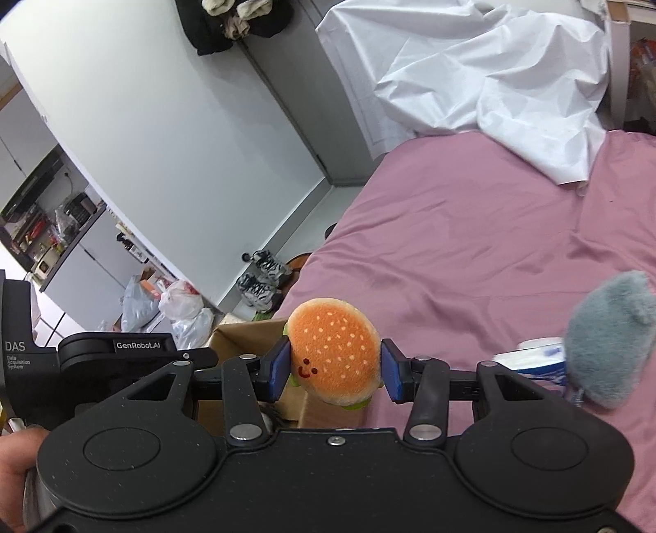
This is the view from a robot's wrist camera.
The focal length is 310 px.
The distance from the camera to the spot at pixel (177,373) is 7.9 centimeters.
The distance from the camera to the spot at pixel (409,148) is 53.4 centimeters.
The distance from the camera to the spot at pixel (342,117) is 121.0 centimeters.
